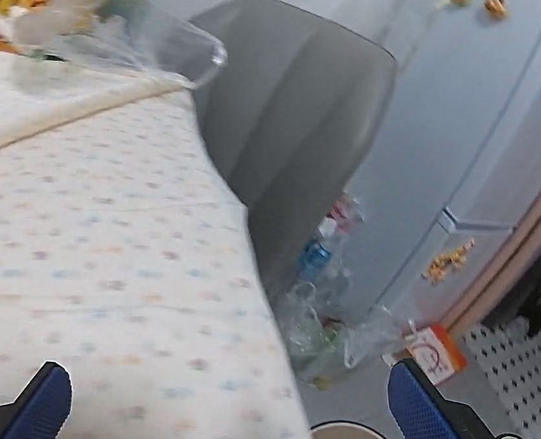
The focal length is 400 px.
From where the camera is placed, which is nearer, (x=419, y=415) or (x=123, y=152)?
(x=419, y=415)

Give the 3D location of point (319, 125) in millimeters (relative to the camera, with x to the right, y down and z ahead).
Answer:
(84, -158, 658)

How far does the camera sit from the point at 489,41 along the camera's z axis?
2.704ft

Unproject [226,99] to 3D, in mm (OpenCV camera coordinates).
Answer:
(-83, -239, 764)

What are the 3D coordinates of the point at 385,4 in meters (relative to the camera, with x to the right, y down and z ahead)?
(0.361, -0.653, 1.052)

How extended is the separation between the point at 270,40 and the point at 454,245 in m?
0.713

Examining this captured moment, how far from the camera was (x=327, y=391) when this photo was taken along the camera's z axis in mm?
1107

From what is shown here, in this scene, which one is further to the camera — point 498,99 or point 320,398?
point 320,398

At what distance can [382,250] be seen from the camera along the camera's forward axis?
3.828 feet

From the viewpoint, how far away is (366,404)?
3.662ft

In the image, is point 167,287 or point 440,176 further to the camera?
point 440,176

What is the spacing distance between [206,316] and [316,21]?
67.5 cm

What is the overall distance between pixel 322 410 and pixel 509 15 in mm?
1177

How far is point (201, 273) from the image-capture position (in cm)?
26.9

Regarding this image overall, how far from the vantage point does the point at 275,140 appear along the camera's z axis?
72.3 centimetres

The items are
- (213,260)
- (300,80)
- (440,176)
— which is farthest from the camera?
(440,176)

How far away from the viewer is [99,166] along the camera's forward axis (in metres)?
0.322

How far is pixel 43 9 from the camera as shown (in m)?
0.312

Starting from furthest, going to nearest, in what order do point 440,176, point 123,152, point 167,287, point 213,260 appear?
point 440,176 > point 123,152 > point 213,260 > point 167,287

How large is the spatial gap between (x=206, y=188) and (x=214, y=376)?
0.191 meters

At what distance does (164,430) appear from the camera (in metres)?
0.172

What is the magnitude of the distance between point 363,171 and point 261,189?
0.590m

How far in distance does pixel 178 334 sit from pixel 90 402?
0.069 metres
